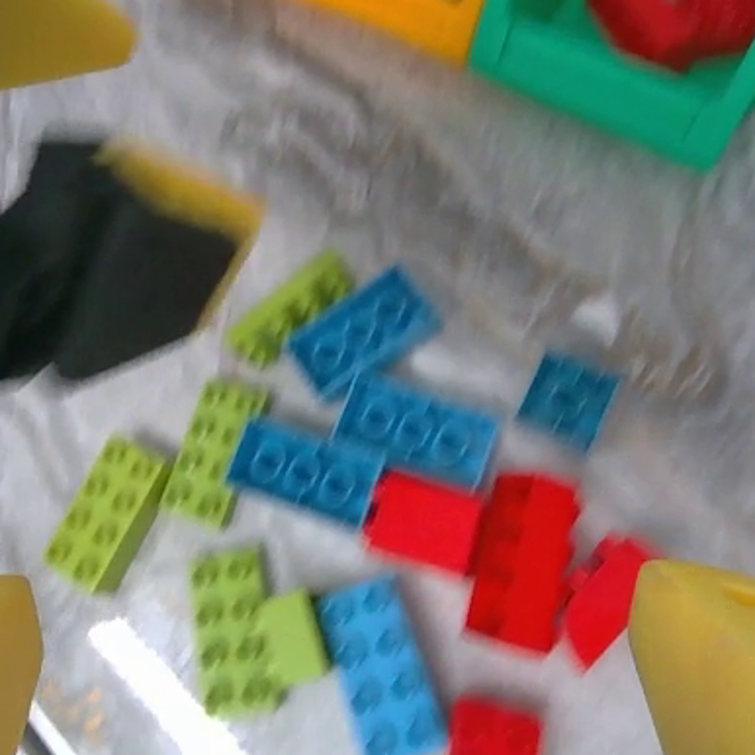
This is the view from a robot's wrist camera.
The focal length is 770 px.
If the photo were a map with north at the top, would the blue brick at (386, 681) be south of the lime green brick at (108, 521)?

yes

If the lime green brick at (108, 521) and the blue brick at (386, 681) got mixed up and traded places, where would the blue brick at (386, 681) sit relative to the lime green brick at (108, 521) afterward, right or left?

left

If the photo were rotated 180 degrees, which side of the blue brick at (386, 681) would the lime green brick at (108, 521) be on, right or left?

right

